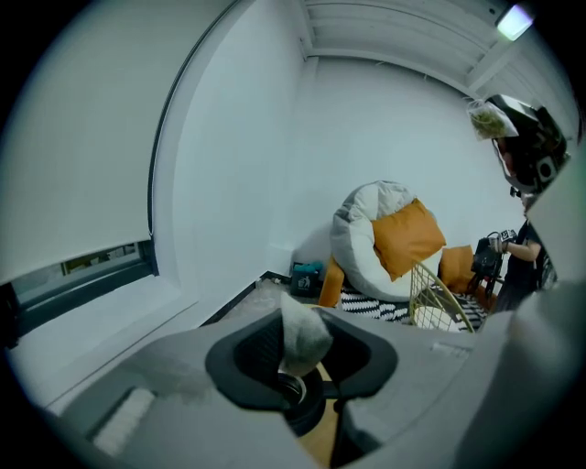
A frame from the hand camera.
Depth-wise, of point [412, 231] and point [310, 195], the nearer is point [412, 231].
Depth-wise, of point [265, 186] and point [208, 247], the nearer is point [208, 247].
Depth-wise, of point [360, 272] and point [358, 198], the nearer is point [360, 272].
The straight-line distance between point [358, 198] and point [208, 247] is 899mm.
